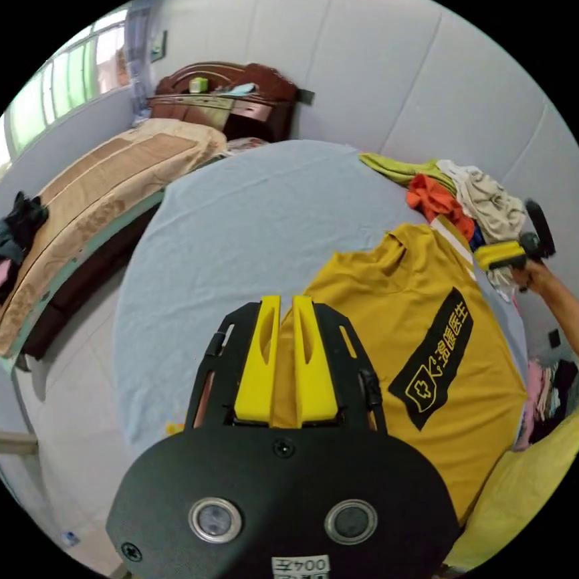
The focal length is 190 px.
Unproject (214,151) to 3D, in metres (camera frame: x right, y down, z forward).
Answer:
(-0.464, -0.880, 0.960)

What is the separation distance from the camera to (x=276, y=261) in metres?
0.274

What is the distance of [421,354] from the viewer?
9.76 inches

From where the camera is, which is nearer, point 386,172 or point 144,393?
point 144,393

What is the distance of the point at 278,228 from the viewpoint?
307mm

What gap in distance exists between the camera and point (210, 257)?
0.850ft

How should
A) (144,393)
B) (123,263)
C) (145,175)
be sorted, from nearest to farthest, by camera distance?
(144,393) < (145,175) < (123,263)

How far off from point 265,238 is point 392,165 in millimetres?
575

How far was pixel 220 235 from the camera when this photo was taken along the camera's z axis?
0.281 metres

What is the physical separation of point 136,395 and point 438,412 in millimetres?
443

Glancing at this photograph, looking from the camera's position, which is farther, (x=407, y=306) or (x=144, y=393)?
(x=407, y=306)

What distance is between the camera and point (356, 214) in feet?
1.217

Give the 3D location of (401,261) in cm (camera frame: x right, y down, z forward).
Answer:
(21.1, -5.5, 31.9)

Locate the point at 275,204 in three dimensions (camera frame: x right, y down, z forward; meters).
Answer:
(-0.025, -0.160, 0.337)

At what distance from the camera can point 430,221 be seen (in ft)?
1.389

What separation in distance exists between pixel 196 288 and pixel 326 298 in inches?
6.86

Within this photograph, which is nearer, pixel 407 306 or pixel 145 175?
pixel 407 306

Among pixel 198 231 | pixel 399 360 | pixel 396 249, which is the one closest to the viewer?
pixel 399 360

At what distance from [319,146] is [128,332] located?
0.736 metres

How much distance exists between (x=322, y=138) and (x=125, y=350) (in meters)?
1.244

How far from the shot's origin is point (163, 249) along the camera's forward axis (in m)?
0.253

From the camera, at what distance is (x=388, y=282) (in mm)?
299

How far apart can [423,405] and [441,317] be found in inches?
6.73
